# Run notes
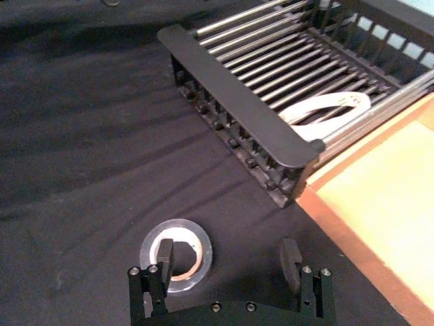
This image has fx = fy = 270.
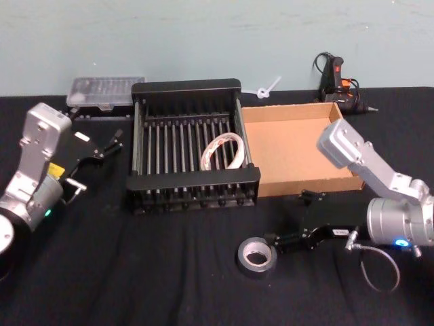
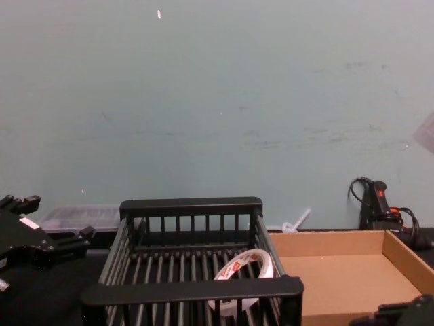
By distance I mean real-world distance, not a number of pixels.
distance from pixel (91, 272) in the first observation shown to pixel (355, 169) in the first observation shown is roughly 28 cm
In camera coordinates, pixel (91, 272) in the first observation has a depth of 24 cm.
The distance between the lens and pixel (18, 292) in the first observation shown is 23 cm.
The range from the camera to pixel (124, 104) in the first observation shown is 35 cm.
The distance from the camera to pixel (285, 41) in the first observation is 40 cm.
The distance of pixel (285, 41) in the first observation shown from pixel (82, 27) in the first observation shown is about 34 cm.
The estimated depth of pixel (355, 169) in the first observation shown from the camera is 29 cm.
